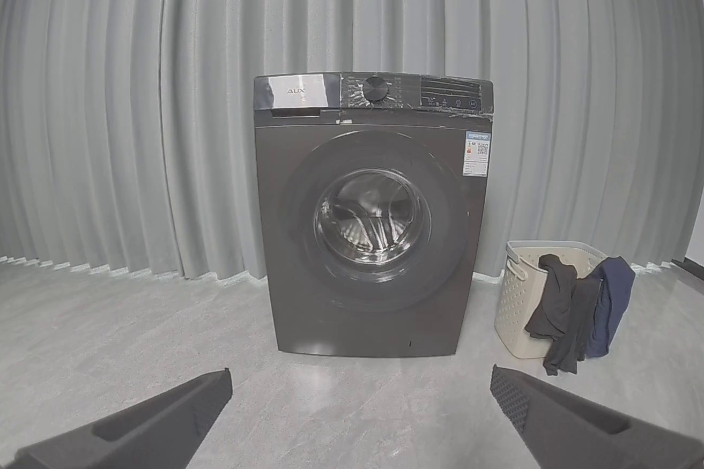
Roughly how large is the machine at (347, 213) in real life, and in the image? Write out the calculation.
Real size ≈ 58.0 cm
Edges: (260, 210), (481, 218)
Size in the image = √((481 - 260)² + (218 - 210)²) = 221 px
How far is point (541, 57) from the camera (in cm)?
101.9
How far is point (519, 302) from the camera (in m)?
0.813
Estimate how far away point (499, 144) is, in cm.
116.8
